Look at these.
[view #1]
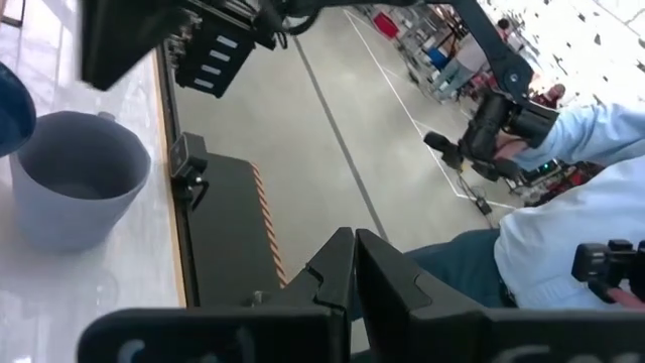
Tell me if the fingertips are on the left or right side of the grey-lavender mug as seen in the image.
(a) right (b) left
a

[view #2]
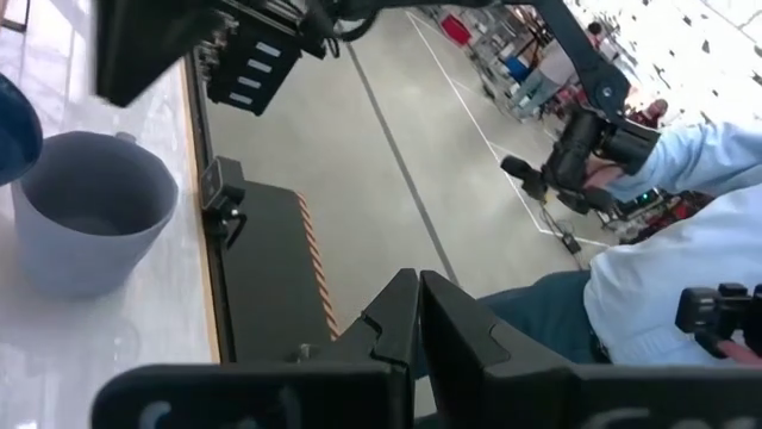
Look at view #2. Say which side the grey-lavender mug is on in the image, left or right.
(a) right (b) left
b

